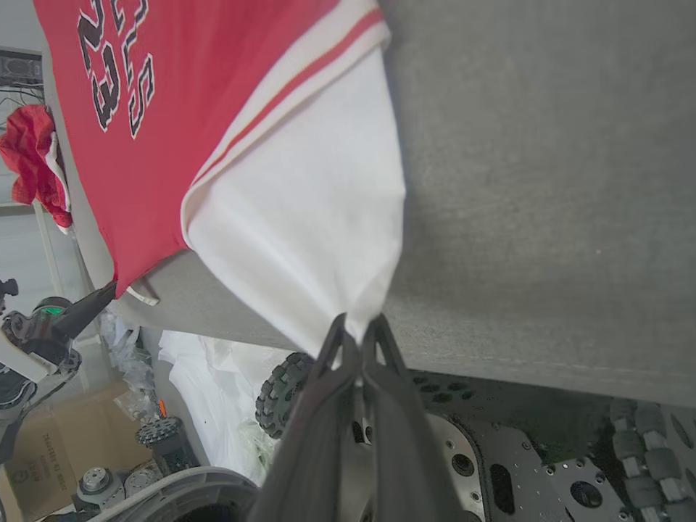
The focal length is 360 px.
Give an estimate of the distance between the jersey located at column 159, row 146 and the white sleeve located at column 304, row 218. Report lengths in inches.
5.9 inches.

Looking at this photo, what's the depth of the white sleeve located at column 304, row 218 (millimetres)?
137 millimetres.

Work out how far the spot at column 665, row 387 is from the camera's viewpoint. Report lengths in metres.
0.079 metres.

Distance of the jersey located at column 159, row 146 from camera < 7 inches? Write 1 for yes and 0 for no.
0

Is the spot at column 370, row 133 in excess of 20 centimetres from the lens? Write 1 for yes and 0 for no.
0

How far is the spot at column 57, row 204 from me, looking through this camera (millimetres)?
571 millimetres.

